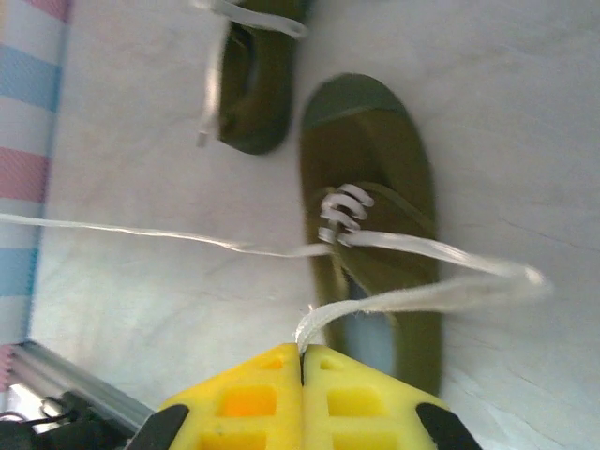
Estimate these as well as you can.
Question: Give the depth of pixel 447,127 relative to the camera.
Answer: 27.4 cm

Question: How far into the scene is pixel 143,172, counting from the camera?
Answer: 48.5 cm

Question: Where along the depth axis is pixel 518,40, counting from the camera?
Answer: 25.3 cm

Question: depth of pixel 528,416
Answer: 23.1 cm

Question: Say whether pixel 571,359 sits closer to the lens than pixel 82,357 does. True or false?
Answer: true

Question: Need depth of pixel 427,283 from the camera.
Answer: 23.5 cm

